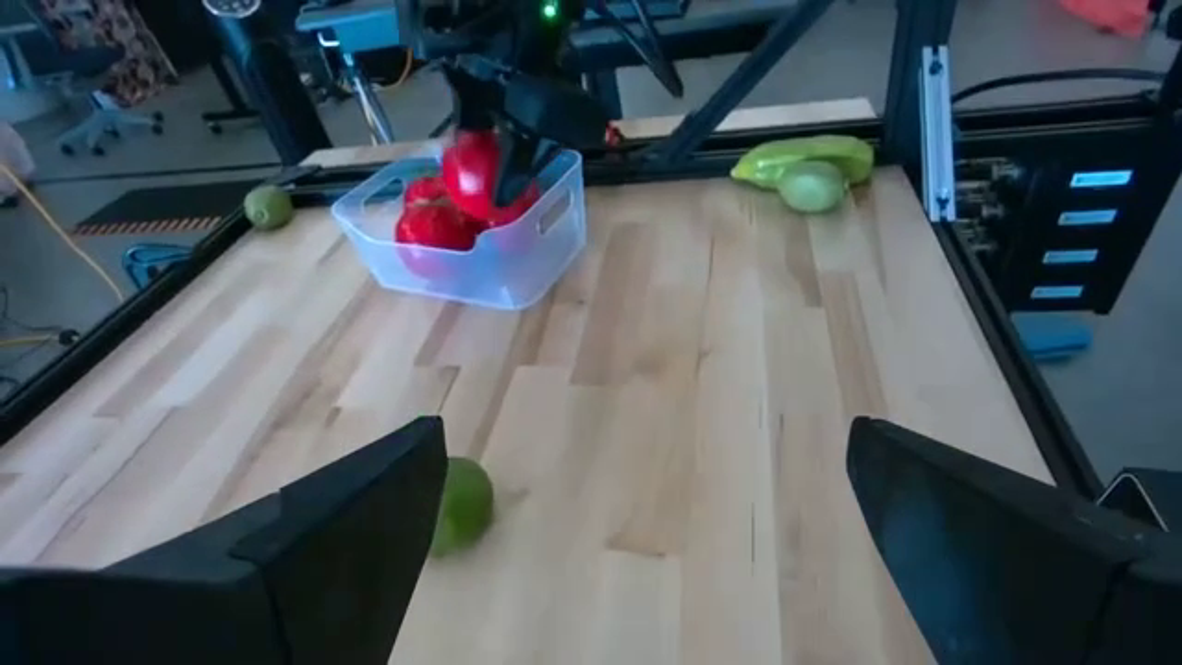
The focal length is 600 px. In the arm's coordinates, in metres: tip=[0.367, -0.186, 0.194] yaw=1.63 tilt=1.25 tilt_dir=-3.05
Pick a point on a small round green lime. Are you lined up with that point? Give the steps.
Small round green lime: at (466, 507)
Spot straight below the gripper: below the picture
Offset right in the picture ≈ -0.097 m
Offset up in the picture ≈ 0.119 m
Picture right, in the arm's axes = (cos(yaw), sin(yaw)) = (cos(1.63), sin(1.63)) = (-0.059, 0.998)
Picture up, in the arm's axes = (-sin(yaw), cos(yaw)) = (-0.998, -0.059)
Move = offset right × picture right + offset up × picture up = -0.097 × (-0.059, 0.998) + 0.119 × (-0.998, -0.059) = (-0.113, -0.104) m
Target = tip + move = (0.367, -0.186) + (-0.113, -0.104) = (0.254, -0.290) m
Length of the move = √((-0.113)² + (-0.104)²) = 0.154 m
Lined up (within 0.02 m)? 0.154 ≥ 0.02, so no
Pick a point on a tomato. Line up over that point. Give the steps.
Tomato: at (473, 154)
Spot straight below the gripper: below the picture
Offset right in the picture ≈ -0.107 m
Offset up in the picture ≈ 0.352 m
Picture right, in the arm's axes = (cos(yaw), sin(yaw)) = (cos(1.63), sin(1.63)) = (-0.059, 0.998)
Picture up, in the arm's axes = (-sin(yaw), cos(yaw)) = (-0.998, -0.059)
Move = offset right × picture right + offset up × picture up = -0.107 × (-0.059, 0.998) + 0.352 × (-0.998, -0.059) = (-0.345, -0.128) m
Target = tip + move = (0.367, -0.186) + (-0.345, -0.128) = (0.022, -0.314) m
Length of the move = √((-0.345)² + (-0.128)²) = 0.368 m
Lined up before moving (within 0.02 m)? 0.368 ≥ 0.02, so no
